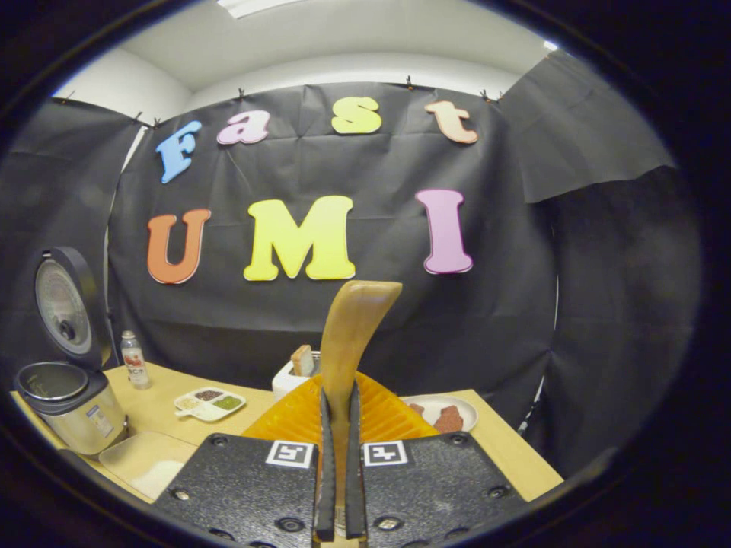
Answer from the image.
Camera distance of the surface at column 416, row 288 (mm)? 739 mm.
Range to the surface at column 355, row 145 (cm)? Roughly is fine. 79 cm.
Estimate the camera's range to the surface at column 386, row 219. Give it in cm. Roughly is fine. 77 cm.
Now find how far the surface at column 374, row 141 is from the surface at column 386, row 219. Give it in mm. 364 mm.
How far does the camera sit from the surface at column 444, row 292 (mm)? 742 mm.
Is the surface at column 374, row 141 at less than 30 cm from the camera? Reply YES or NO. NO.
